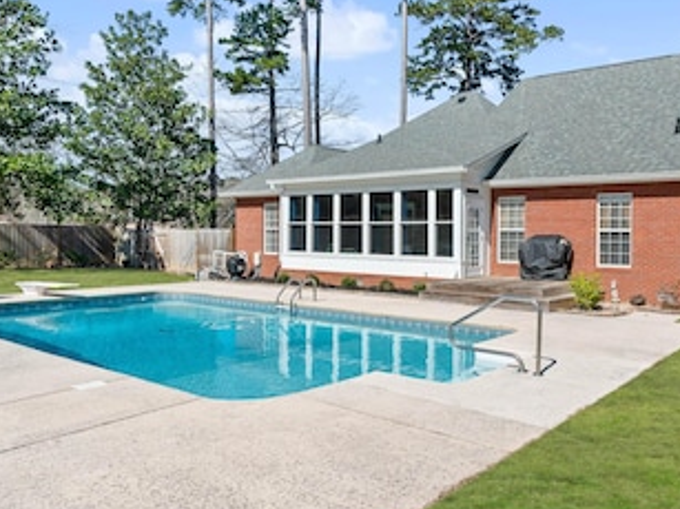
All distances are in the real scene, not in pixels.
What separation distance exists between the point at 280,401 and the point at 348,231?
13.1m

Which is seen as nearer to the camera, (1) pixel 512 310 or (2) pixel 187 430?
(2) pixel 187 430

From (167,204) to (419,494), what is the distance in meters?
26.1

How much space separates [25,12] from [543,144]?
22.0 m

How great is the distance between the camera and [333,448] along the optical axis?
17.2 feet

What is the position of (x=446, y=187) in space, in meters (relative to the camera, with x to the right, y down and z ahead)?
(3.02, -1.89, 16.06)

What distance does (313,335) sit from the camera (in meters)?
13.2

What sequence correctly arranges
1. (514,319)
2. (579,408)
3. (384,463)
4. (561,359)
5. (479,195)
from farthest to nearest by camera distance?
(479,195) → (514,319) → (561,359) → (579,408) → (384,463)

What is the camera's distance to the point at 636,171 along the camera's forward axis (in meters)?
12.8

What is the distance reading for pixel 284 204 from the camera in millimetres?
21715

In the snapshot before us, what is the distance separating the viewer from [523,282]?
14.2m

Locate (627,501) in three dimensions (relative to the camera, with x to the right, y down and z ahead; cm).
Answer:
(195, 169, 375)

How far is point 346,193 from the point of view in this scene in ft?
63.5

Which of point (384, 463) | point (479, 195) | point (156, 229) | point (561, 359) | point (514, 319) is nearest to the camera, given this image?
point (384, 463)

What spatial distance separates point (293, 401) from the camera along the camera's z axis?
22.2 ft

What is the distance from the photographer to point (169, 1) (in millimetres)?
30917

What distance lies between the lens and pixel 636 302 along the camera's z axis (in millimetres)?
12982

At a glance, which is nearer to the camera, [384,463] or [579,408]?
[384,463]

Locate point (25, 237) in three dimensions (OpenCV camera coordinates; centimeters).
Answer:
(-1271, -82, 2884)

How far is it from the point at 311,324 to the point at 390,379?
6905mm

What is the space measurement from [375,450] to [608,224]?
35.8ft

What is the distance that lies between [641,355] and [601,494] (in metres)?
4.92

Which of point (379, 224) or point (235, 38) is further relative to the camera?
point (235, 38)
